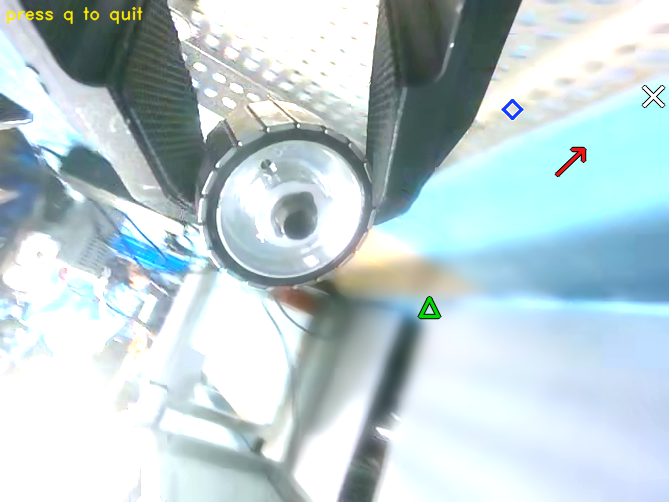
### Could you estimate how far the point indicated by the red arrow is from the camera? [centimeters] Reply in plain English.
The scene depth at the point indicated by the red arrow is 25.0 cm.

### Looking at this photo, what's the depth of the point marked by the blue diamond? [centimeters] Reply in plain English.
The point marked by the blue diamond is at a depth of 22.6 cm.

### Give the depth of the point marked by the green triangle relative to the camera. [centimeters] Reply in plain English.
The point marked by the green triangle sits 77.9 cm from the camera.

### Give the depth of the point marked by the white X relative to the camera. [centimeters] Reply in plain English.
The point marked by the white X lies at roughly 19.8 cm from the camera.

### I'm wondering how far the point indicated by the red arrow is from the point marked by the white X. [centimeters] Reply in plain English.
A straight line from the point marked by the white X to the point indicated by the red arrow would be 5.4 cm long.

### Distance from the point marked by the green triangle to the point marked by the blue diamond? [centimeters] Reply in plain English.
Measured point to point, the point marked by the blue diamond and the point marked by the green triangle are 59.0 cm apart.

